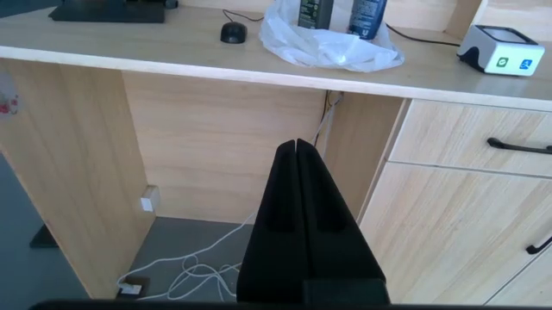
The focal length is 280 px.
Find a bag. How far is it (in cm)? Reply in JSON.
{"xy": [311, 47], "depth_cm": 40.9}
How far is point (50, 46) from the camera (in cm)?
43.4
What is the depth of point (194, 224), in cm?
121.2
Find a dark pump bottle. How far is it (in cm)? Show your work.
Location: (366, 17)
Endpoints: (351, 14), (381, 21)
Size in the image = √((381 − 351)² + (21 − 14)²) = 31 px
True size ≈ 5.6 cm
Distance from the camera = focal length × true size / size in the image = 280 × 5.6 / 31 = 50.6 cm
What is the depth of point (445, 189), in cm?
52.7
